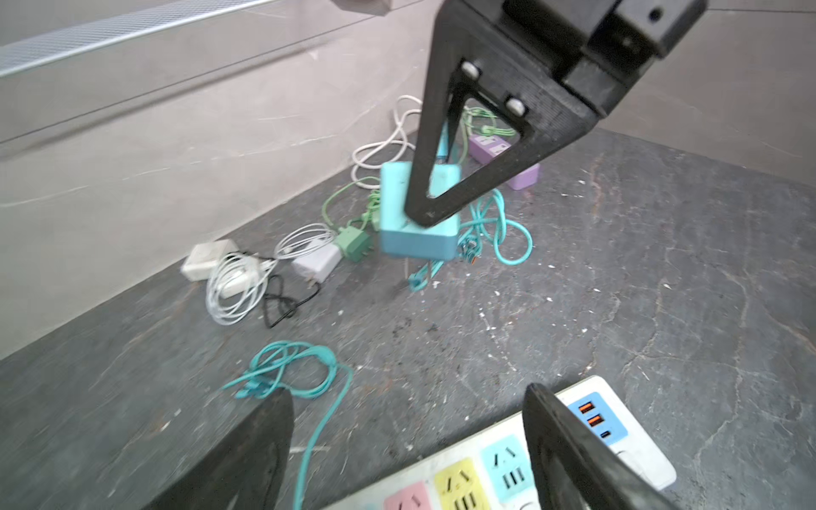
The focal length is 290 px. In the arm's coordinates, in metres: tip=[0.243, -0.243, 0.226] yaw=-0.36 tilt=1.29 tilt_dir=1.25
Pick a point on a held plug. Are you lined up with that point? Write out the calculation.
Held plug: at (415, 242)
Where the gripper would land if lowered vertically: (440, 498)
Gap right in the image ~ 0.006 m, after correcting for the viewing angle (in raw pixels, the point is left of the landing spot)
Gap up in the image ~ 0.067 m
Image right, in the arm's axes = (cos(yaw), sin(yaw)) = (cos(-0.36), sin(-0.36)) = (0.936, -0.352)
Image up, in the arm's axes = (-sin(yaw), cos(yaw)) = (0.352, 0.936)
Move = gap right * image right + gap up * image up = 0.006 * (0.936, -0.352) + 0.067 * (0.352, 0.936) = (0.029, 0.061) m
Target = tip + move = (0.243, -0.243) + (0.029, 0.061) = (0.272, -0.182) m
Distance to move = sqrt(0.029**2 + 0.061**2) = 0.068 m
Lined up (within 0.02 m)? 0.068 >= 0.02, so no
